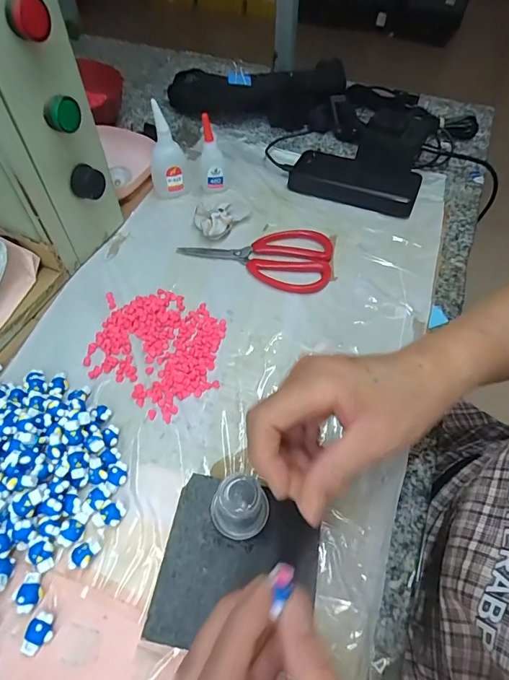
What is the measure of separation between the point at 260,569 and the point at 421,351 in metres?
0.170

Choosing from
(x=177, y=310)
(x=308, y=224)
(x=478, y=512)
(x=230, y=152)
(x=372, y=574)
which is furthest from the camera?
(x=230, y=152)

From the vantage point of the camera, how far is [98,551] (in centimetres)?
27.1

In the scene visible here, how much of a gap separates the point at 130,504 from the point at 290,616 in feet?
0.513

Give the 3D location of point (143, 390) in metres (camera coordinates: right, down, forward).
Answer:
(-0.096, 0.044, 0.348)

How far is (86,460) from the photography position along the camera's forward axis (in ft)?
0.974

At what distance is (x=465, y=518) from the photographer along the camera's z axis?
24.6 cm

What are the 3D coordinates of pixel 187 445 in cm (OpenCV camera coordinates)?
(-5.4, 8.4, 32.1)

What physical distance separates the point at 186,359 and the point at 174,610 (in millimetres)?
191

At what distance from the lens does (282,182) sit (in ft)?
1.765

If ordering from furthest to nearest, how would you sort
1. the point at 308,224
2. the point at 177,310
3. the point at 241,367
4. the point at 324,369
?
the point at 308,224
the point at 177,310
the point at 241,367
the point at 324,369

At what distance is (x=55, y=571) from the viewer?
272 mm

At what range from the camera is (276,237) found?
1.500ft

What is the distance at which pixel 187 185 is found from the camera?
51.6 cm

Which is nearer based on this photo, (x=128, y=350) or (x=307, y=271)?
(x=128, y=350)

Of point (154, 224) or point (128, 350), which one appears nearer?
point (128, 350)

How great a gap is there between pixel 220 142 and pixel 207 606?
1.971 ft

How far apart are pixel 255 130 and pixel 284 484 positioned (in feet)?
1.967

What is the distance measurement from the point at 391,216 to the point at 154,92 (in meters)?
0.513

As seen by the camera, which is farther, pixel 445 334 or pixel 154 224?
pixel 154 224

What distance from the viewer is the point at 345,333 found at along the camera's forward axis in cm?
38.9

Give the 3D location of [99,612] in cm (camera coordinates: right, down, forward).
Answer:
(-10.0, 17.5, 25.8)

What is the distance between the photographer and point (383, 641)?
0.255 m
